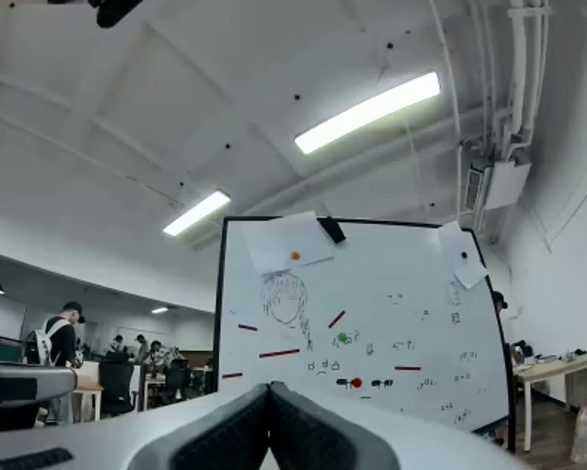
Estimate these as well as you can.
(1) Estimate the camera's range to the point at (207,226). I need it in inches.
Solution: 167.2in, roughly.
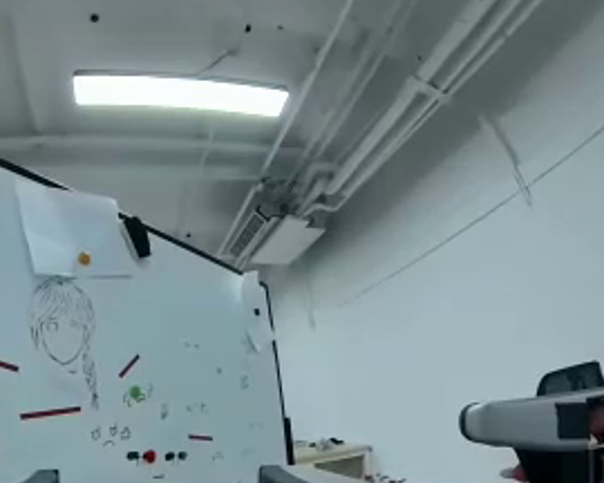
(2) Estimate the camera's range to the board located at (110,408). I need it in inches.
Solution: 21.6in, roughly.
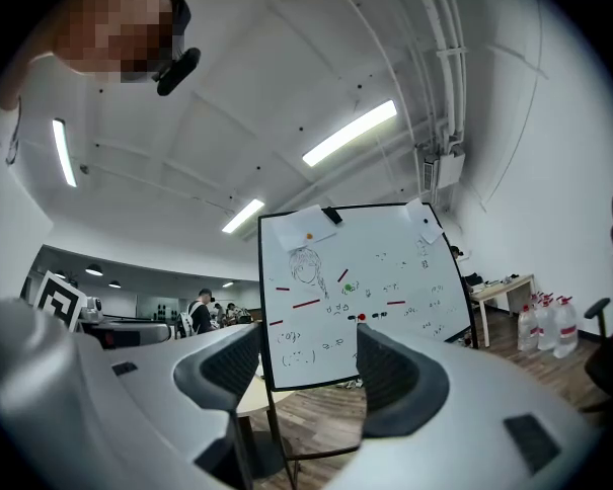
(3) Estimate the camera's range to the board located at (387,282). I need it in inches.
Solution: 27.9in, roughly.
